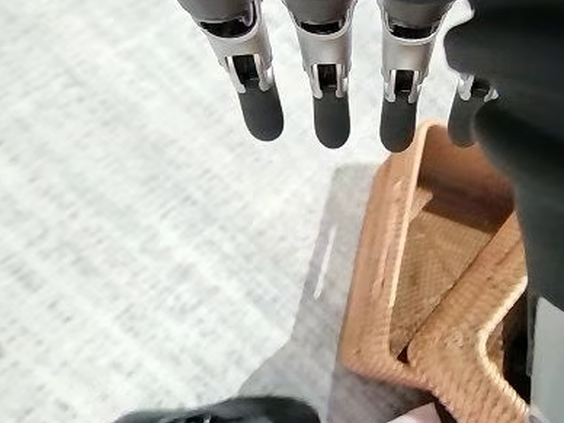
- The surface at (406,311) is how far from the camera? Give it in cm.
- 51cm
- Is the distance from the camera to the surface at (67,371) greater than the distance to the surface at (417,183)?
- No
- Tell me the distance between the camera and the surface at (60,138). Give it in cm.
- 52cm
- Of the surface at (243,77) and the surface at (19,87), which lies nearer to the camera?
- The surface at (243,77)
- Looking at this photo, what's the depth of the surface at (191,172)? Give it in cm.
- 53cm
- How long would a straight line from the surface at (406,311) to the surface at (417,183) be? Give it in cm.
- 17cm
